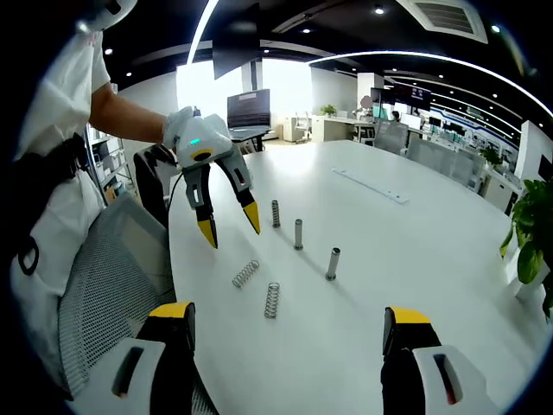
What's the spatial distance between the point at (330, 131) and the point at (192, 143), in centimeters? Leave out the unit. 406.4
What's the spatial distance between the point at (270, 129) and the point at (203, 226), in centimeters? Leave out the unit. 84.5
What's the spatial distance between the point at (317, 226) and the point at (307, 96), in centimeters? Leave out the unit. 531.3
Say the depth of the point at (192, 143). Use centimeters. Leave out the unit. 18.2
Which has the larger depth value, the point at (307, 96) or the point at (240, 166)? point at (307, 96)
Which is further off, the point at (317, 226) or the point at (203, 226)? point at (317, 226)
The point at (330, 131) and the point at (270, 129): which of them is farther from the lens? point at (330, 131)
